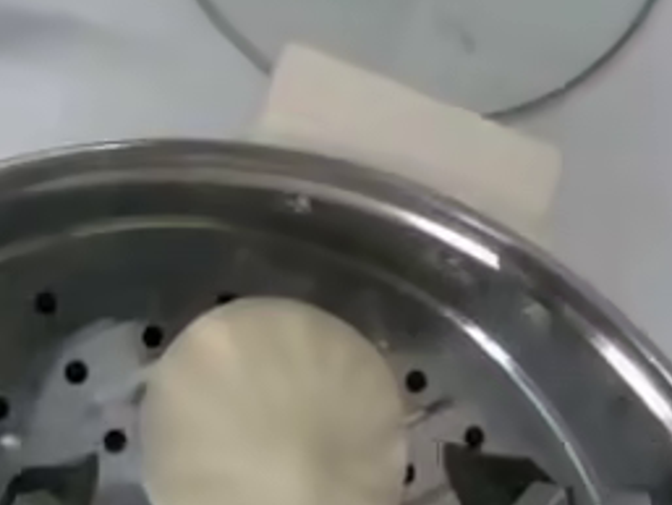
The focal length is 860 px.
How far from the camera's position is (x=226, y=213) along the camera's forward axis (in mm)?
229

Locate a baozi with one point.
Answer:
(270, 427)

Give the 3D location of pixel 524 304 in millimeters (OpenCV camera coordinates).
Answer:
(44, 13, 213)

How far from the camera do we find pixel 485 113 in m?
0.439

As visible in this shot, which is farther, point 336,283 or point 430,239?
point 336,283

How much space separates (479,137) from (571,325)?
0.055 meters

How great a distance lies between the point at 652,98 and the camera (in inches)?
18.18

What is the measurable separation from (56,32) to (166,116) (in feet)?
0.227

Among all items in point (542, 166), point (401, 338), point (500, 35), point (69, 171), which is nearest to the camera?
point (69, 171)

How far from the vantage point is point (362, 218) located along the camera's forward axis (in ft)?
0.677

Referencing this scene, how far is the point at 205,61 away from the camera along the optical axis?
42.0 centimetres

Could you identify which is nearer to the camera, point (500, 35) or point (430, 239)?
point (430, 239)

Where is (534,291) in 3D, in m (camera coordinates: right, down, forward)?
(0.045, 0.009, 0.206)

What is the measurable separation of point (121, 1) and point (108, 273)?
0.714ft

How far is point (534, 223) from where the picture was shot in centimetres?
22.9

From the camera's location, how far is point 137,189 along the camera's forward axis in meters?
0.199

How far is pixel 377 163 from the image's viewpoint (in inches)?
8.72

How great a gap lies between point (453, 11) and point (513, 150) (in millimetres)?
232
